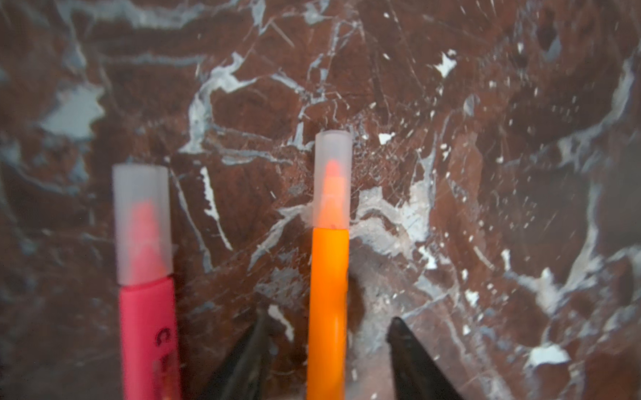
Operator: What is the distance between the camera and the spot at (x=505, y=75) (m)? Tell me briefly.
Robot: 0.128 metres from the camera.
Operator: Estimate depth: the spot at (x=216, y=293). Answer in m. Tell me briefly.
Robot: 0.097 metres.
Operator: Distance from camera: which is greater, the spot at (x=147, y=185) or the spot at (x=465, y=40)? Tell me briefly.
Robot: The spot at (x=465, y=40) sits farther back.
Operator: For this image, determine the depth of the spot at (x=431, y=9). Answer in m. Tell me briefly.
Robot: It's about 0.118 metres away.
